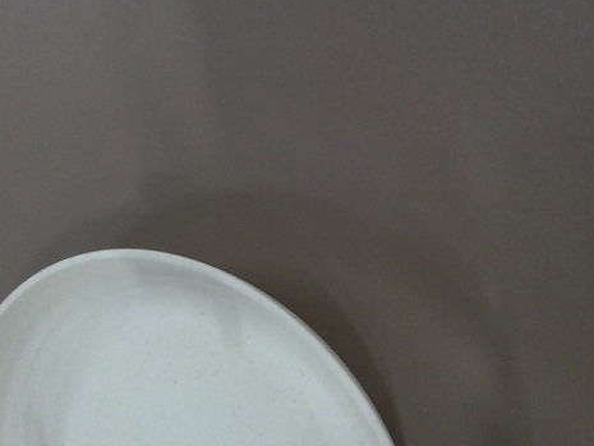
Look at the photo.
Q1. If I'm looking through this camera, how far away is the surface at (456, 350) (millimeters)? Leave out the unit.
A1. 197

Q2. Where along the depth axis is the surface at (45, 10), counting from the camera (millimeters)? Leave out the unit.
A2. 246

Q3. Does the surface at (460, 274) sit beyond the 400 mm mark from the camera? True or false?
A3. false

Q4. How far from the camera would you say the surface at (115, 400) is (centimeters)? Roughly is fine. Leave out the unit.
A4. 26

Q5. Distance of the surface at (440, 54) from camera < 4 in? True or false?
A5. false

